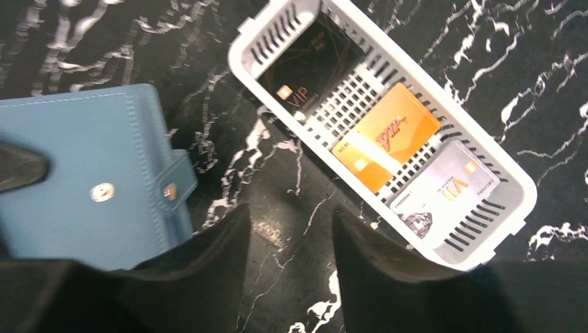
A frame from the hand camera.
Q1. With x right, y down, z forward as the camera axes, give the position of the black card relative to the gripper's fingertips in m.
A1. (0.013, -0.106, 0.119)

